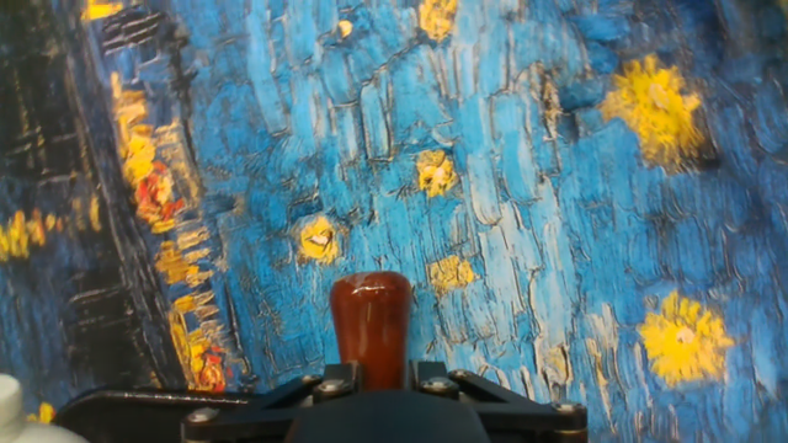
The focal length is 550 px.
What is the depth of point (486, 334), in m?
0.30
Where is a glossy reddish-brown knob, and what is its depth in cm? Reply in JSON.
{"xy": [368, 323], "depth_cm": 23.6}
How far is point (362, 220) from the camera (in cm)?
29.7
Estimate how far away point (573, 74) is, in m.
0.28
